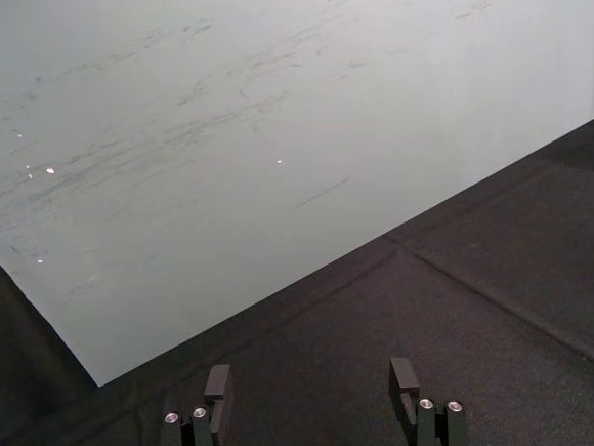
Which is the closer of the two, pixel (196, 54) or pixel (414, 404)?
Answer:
Pixel (414, 404)
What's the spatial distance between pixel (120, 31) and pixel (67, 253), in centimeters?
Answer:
Around 36.1 cm
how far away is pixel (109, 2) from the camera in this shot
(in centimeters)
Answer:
Around 59.7 cm
